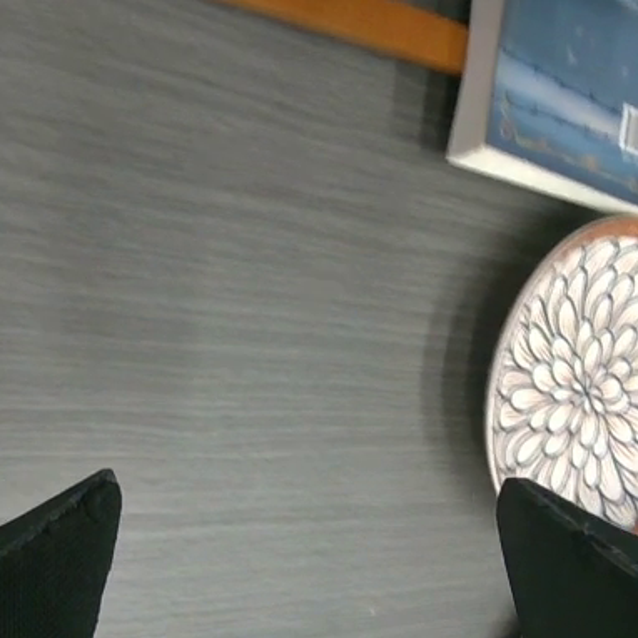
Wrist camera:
**Question:** Should the jaws be shifted right to match up with the petal-patterned plate at 607,388? Write 1 for yes and 0 for no.
**Answer:** 1

**Question:** The blue book at 573,84: nearer than 0.4 m to the end effector's fingertips? Write 1 for yes and 0 for no.
**Answer:** 1

**Question:** Going 0.1 m along the direction the fingers point: short of the petal-patterned plate at 607,388 still? Write 1 for yes and 0 for no.
**Answer:** 1

